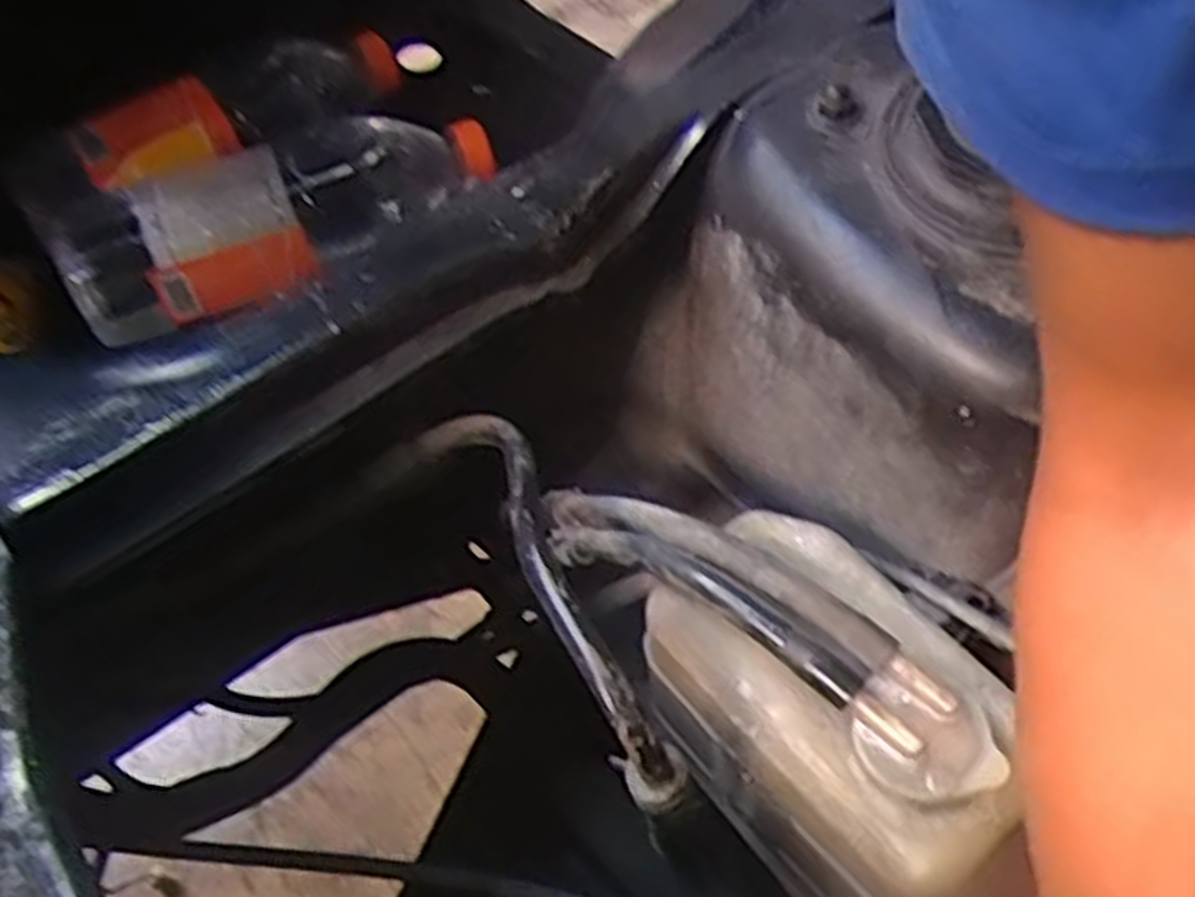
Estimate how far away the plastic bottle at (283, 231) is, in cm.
66.5
